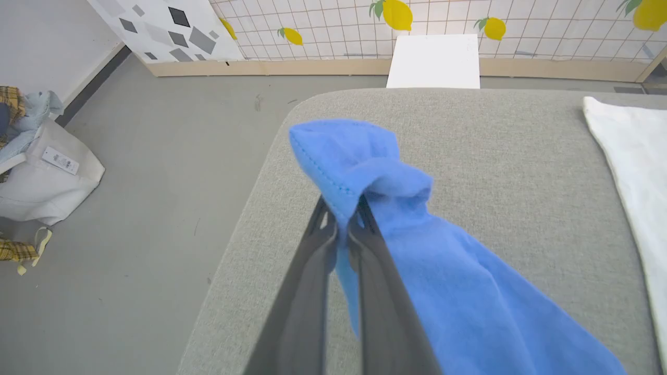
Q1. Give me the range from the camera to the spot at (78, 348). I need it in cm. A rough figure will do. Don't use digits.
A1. Sixty-six centimetres.

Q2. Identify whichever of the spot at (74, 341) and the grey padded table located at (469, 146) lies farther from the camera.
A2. The spot at (74, 341).

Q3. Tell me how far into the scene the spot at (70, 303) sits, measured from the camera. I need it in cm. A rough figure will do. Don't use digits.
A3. Seventy-three centimetres.

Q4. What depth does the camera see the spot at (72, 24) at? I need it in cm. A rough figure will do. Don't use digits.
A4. One hundred seventeen centimetres.

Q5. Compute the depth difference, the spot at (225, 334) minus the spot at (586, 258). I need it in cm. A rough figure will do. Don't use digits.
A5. Four centimetres.

